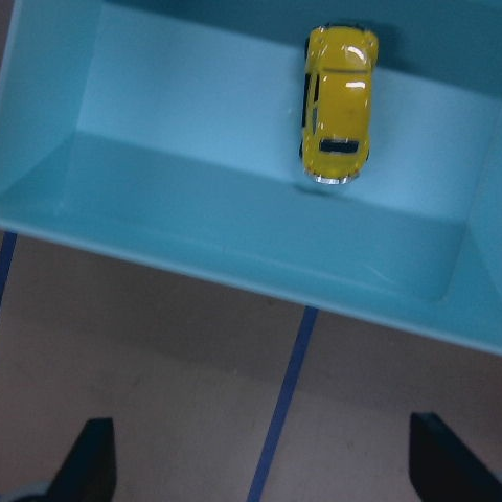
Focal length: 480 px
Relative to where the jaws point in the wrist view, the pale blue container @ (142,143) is 12.0 centimetres up.
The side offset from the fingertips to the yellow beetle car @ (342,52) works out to 6.7 centimetres right.
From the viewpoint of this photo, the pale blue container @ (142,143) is 36.4 centimetres away.
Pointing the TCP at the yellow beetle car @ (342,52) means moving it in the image up.
